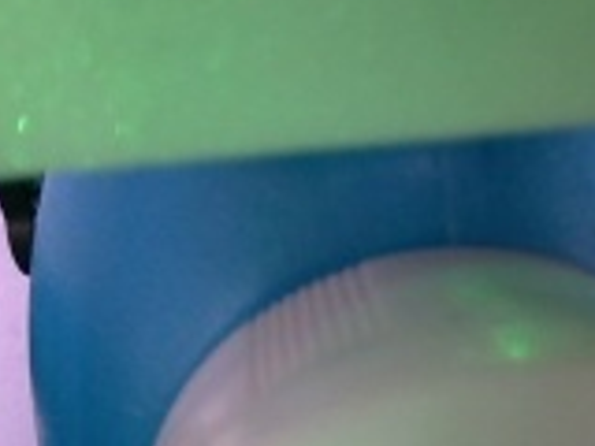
Is the camera more than 8 cm away from the point at (x=459, y=217)? no
What distance is the point at (x=570, y=191) from the camera at? (in cm) Round it. 6 cm
Where along the depth axis is the point at (x=228, y=288), counting from the camera? (in cm) Round it. 6 cm
